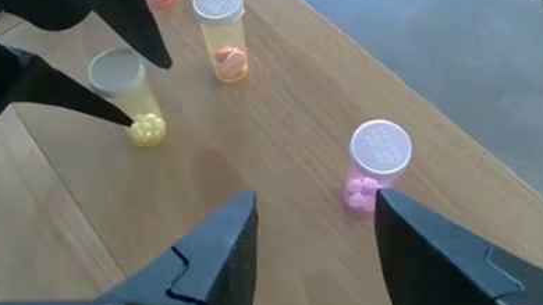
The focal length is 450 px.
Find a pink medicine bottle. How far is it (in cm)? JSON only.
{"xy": [380, 142], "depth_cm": 19.8}
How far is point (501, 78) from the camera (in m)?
1.417
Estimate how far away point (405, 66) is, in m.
1.449
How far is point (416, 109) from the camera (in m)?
0.276
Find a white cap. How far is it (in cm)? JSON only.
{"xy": [217, 2], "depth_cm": 24.1}
